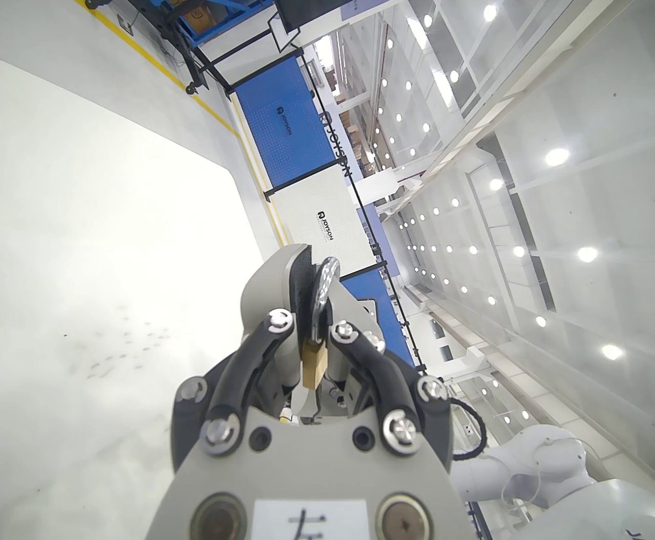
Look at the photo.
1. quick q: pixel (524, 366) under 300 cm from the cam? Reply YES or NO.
NO
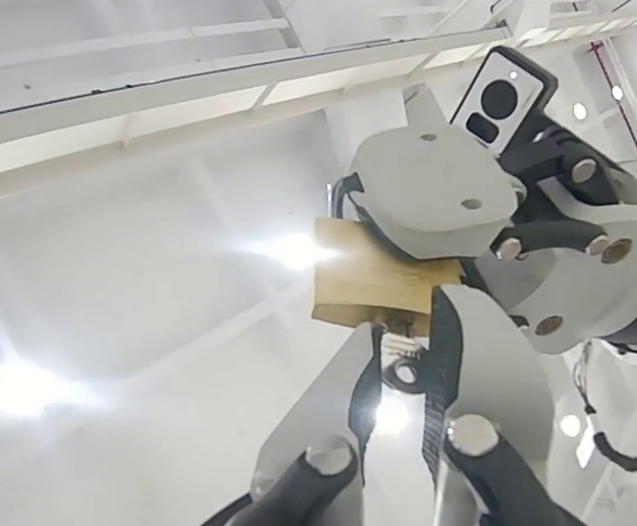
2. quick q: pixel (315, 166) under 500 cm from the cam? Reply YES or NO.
YES
